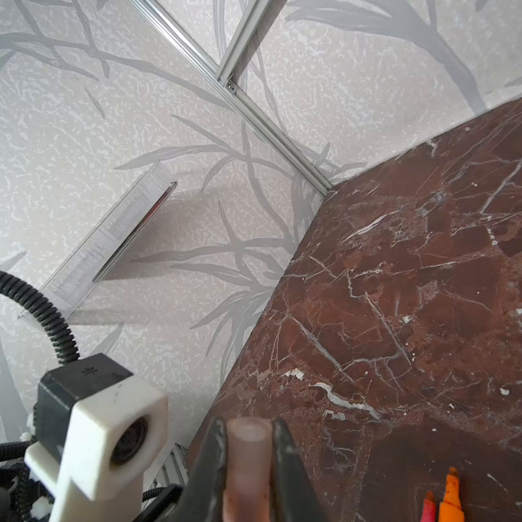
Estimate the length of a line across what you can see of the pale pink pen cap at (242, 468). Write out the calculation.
Real size ≈ 1.1 cm
Endpoints: (226, 468), (272, 470)
Size in the image = √((272 - 226)² + (470 - 468)²) = 46 px
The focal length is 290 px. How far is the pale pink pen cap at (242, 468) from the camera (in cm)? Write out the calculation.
Depth = focal length · real size / size in the image = 290 · 1.1 / 46 = 6.9 cm
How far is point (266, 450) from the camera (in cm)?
7.5
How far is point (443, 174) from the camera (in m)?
0.46
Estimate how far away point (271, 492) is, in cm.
6.4
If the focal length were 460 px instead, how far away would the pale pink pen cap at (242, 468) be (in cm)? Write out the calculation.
Depth = focal length · real size / size in the image = 460 · 1.1 / 46 = 11.0 cm
